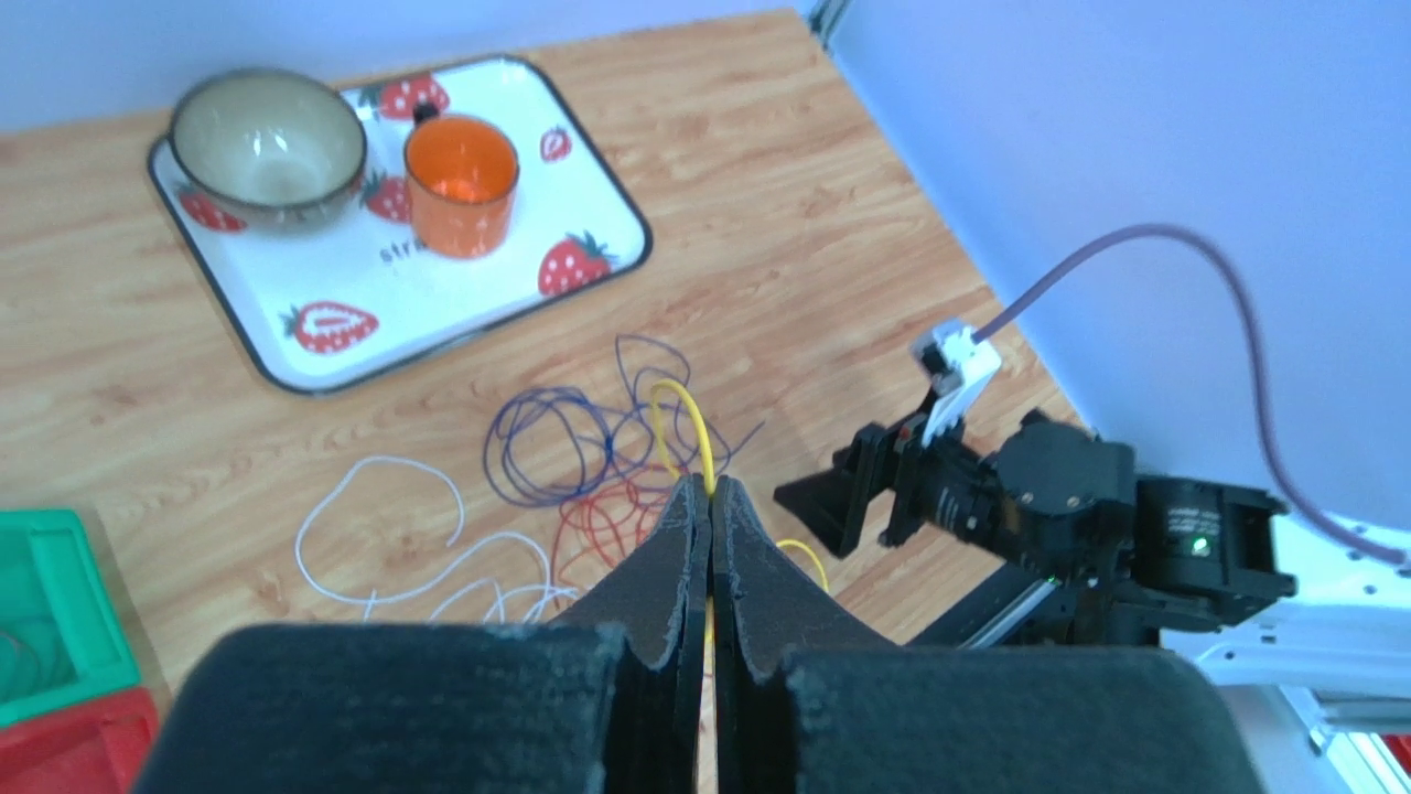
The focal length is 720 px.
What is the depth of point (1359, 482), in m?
0.675
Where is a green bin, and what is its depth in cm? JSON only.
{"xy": [66, 654], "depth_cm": 43.4}
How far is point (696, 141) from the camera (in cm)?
77.9
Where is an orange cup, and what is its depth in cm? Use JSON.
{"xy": [463, 161], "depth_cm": 59.3}
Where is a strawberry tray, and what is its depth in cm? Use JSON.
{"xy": [345, 301], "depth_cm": 57.7}
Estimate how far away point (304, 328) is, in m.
0.558
